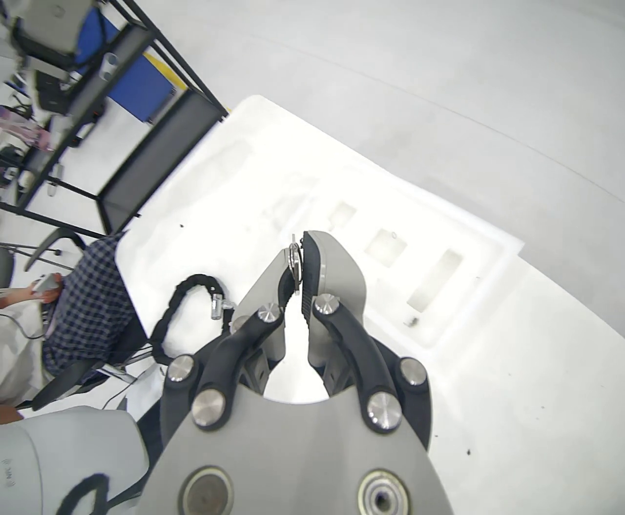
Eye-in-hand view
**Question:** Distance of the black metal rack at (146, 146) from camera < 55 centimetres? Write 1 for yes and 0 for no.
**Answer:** 0

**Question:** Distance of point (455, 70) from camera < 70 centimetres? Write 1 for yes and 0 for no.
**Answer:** 0

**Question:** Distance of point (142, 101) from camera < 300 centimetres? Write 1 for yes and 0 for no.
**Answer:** 1

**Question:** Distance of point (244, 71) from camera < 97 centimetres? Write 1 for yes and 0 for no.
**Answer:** 0

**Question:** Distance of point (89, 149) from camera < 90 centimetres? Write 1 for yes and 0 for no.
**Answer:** 0

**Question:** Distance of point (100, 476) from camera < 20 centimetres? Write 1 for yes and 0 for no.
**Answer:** 0

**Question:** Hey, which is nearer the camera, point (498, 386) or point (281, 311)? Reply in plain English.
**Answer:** Between point (498, 386) and point (281, 311), the lens is nearest to point (281, 311).

